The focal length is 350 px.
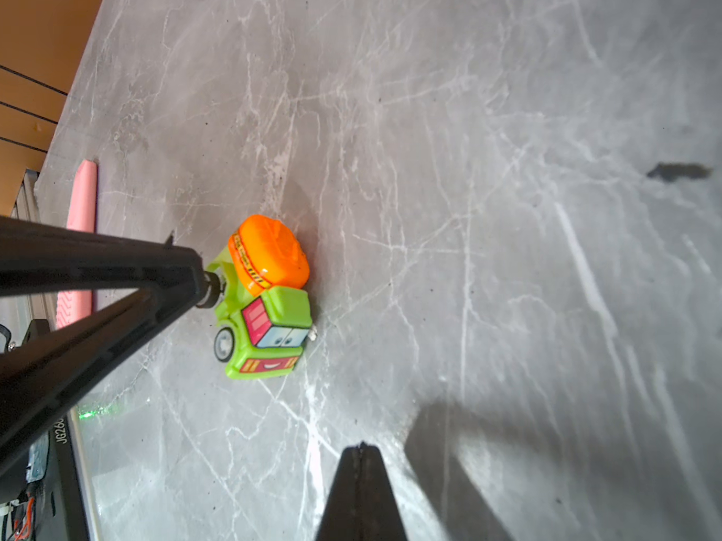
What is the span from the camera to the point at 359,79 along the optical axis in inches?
5.32

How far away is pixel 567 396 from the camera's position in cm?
8.7

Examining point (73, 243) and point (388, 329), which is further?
point (388, 329)

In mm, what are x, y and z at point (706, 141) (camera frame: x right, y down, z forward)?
(75, -26, 76)

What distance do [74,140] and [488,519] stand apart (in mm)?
422

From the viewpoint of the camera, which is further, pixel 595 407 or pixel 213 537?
pixel 213 537

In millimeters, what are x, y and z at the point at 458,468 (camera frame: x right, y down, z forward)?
(27, 52, 99)

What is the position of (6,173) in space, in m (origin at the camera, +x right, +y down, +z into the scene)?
(-0.418, -0.108, 0.413)

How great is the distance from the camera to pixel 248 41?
18.1 cm

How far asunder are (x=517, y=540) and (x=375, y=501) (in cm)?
4.4

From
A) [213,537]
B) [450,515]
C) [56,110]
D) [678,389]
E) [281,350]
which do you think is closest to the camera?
[678,389]

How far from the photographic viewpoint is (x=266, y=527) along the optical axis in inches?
5.44

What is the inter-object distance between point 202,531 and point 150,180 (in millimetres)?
190

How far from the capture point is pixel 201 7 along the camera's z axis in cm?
21.6

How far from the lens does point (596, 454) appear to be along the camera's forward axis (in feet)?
0.269

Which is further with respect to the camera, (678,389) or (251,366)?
(251,366)

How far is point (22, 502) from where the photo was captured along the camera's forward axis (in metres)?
0.259

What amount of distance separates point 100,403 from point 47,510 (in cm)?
8.2

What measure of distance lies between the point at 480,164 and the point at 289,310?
0.075 m

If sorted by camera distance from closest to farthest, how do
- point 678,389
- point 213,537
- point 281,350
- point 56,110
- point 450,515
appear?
1. point 678,389
2. point 450,515
3. point 281,350
4. point 213,537
5. point 56,110

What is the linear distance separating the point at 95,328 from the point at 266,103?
0.376 ft

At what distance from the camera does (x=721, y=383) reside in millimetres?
72

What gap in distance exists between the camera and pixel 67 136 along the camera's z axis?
1.125 ft
